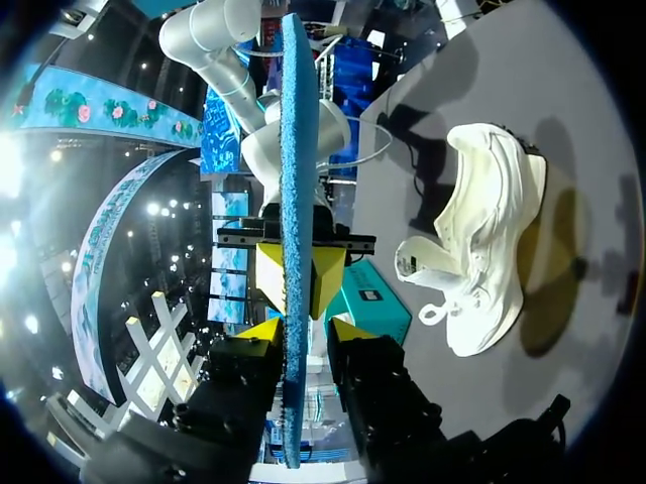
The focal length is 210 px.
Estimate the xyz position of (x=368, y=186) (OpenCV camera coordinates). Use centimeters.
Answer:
(20.2, -21.0, 77.9)

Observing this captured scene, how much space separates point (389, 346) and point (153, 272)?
233.77 inches

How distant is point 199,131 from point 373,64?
4.99m

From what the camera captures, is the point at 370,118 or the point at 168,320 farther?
the point at 168,320

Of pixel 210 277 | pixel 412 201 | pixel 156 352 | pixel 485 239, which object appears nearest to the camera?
pixel 485 239

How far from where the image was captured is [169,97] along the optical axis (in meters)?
3.47

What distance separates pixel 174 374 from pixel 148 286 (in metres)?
2.29

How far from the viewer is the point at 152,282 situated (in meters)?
4.18

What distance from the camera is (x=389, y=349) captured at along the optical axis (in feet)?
0.24

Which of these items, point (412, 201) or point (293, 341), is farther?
point (412, 201)

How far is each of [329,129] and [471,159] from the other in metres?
0.21

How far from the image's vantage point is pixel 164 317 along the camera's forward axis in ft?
13.36

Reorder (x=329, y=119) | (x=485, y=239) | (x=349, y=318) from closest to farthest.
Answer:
1. (x=485, y=239)
2. (x=329, y=119)
3. (x=349, y=318)

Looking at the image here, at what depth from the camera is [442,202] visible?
1.136ft

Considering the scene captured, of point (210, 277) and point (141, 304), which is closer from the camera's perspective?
point (141, 304)

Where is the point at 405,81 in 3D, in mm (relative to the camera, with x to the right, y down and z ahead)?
(241, -432, 418)

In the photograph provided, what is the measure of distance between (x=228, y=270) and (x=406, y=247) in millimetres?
7406

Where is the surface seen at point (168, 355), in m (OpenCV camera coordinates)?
(-3.671, 2.841, 3.803)

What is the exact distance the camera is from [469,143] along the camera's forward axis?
15.1 centimetres

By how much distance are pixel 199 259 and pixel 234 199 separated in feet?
7.85

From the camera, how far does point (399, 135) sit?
0.51m

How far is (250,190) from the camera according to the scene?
6.42 meters

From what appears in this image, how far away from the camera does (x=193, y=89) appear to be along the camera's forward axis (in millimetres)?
4208
